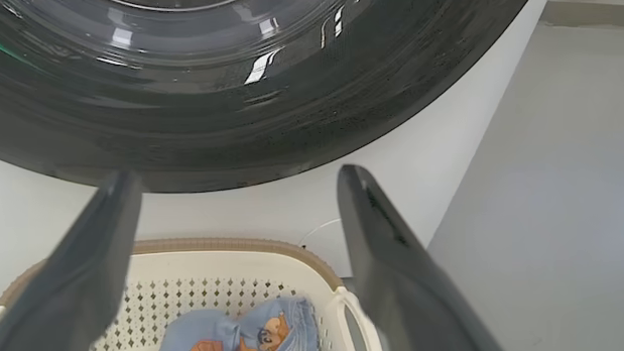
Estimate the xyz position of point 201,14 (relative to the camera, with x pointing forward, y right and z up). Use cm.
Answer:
(34.8, -8.1, 11.7)

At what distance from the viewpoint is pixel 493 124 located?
2.924 ft

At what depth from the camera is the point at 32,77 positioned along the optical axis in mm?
294

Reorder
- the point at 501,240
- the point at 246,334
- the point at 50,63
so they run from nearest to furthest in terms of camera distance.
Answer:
the point at 50,63 → the point at 246,334 → the point at 501,240

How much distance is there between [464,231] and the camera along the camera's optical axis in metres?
0.693

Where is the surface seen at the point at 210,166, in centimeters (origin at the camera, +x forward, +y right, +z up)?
(35.8, -7.4, 0.5)

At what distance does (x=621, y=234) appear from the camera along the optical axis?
74.3 centimetres

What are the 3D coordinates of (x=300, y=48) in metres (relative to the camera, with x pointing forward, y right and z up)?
(0.341, -0.007, 0.087)

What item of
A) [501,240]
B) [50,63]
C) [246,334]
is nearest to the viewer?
[50,63]

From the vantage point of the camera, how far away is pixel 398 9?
31.7 cm

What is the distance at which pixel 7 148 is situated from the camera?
1.021 ft

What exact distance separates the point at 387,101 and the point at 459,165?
6.66 inches

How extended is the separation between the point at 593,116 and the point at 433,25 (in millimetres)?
781

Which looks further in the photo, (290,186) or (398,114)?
(290,186)

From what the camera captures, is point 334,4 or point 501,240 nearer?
point 334,4

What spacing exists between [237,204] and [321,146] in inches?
5.00

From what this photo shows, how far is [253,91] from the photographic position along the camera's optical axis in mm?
342

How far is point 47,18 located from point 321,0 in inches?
7.28

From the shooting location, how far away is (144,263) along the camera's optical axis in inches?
17.36

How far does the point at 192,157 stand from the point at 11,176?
150 millimetres

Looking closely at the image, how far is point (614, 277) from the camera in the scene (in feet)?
2.239

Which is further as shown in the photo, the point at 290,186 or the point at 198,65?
the point at 290,186

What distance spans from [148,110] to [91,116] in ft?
0.125
